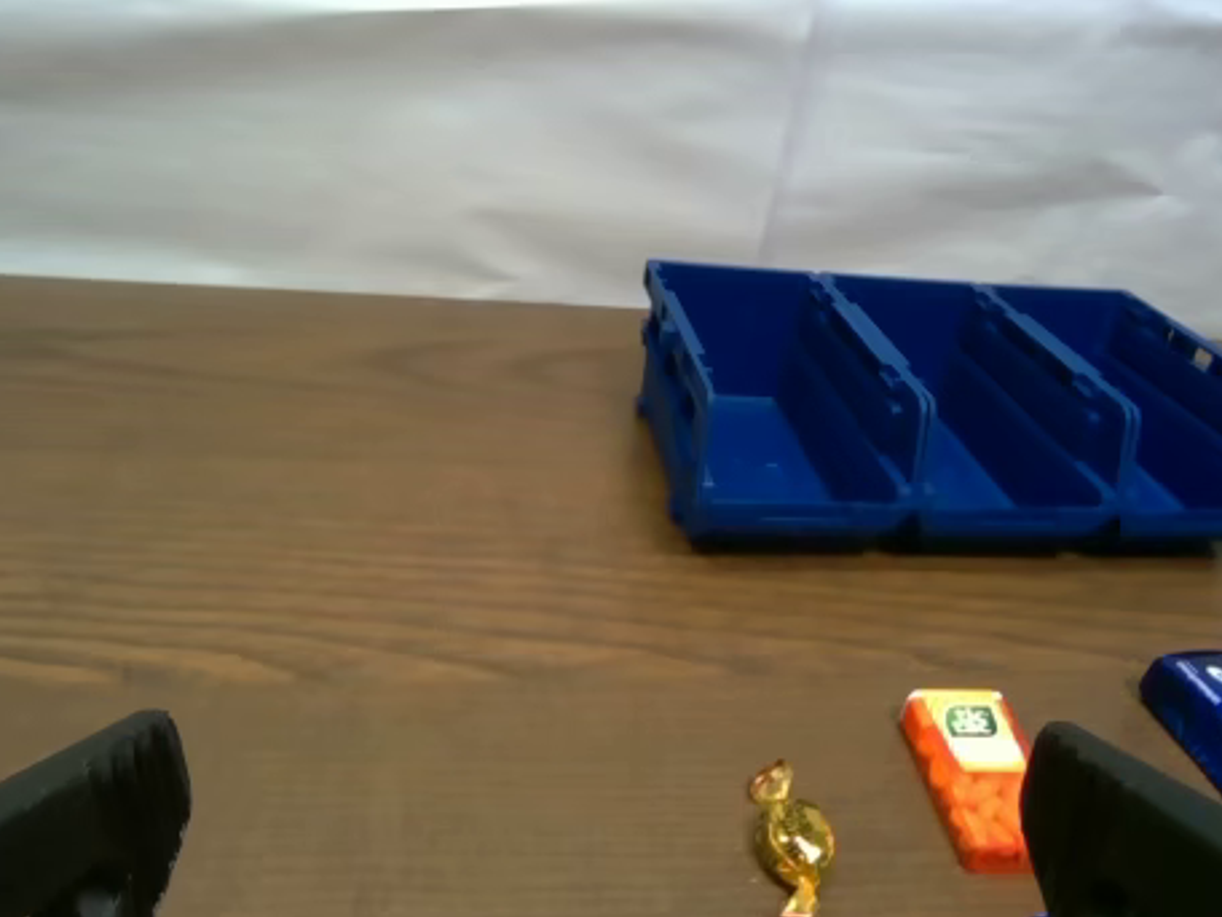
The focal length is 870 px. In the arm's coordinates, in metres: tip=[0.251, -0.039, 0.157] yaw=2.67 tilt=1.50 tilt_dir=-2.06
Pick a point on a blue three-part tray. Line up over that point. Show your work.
Blue three-part tray: pixel (883, 411)
Where the gripper would land: below the picture
Offset right in the picture ≈ 0.128 m
Offset up in the picture ≈ 0.289 m
Picture right, in the arm's axes = (cos(yaw), sin(yaw)) = (cos(2.67), sin(2.67)) = (-0.891, 0.454)
Picture up, in the arm's axes = (-sin(yaw), cos(yaw)) = (-0.454, -0.891)
Move = offset right × picture right + offset up × picture up = 0.128 × (-0.891, 0.454) + 0.289 × (-0.454, -0.891) = (-0.245, -0.199) m
Target = tip + move = (0.251, -0.039) + (-0.245, -0.199) = (0.006, -0.238) m
Length of the move = √((-0.245)² + (-0.199)²) = 0.316 m
Lined up to begin with (within 0.02 m)? 0.316 ≥ 0.02, so no
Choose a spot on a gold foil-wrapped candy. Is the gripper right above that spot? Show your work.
Gold foil-wrapped candy: pixel (794, 829)
Where the gripper would land: below the picture
Offset right in the picture ≈ 0.076 m
Offset up in the picture ≈ 0.111 m
Picture right, in the arm's axes = (cos(yaw), sin(yaw)) = (cos(2.67), sin(2.67)) = (-0.891, 0.454)
Picture up, in the arm's axes = (-sin(yaw), cos(yaw)) = (-0.454, -0.891)
Move = offset right × picture right + offset up × picture up = 0.076 × (-0.891, 0.454) + 0.111 × (-0.454, -0.891) = (-0.118, -0.064) m
Target = tip + move = (0.251, -0.039) + (-0.118, -0.064) = (0.133, -0.103) m
Length of the move = √((-0.118)² + (-0.064)²) = 0.134 m
Lined up (within 0.02 m)? 0.134 ≥ 0.02, so no
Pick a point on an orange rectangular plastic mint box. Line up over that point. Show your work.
Orange rectangular plastic mint box: pixel (960, 727)
Where the gripper would land: below the picture
Offset right in the picture ≈ 0.142 m
Offset up in the picture ≈ 0.159 m
Picture right, in the arm's axes = (cos(yaw), sin(yaw)) = (cos(2.67), sin(2.67)) = (-0.891, 0.454)
Picture up, in the arm's axes = (-sin(yaw), cos(yaw)) = (-0.454, -0.891)
Move = offset right × picture right + offset up × picture up = 0.142 × (-0.891, 0.454) + 0.159 × (-0.454, -0.891) = (-0.199, -0.077) m
Target = tip + move = (0.251, -0.039) + (-0.199, -0.077) = (0.052, -0.116) m
Length of the move = √((-0.199)² + (-0.077)²) = 0.213 m
Lined up to begin with (within 0.02 m)? 0.213 ≥ 0.02, so no
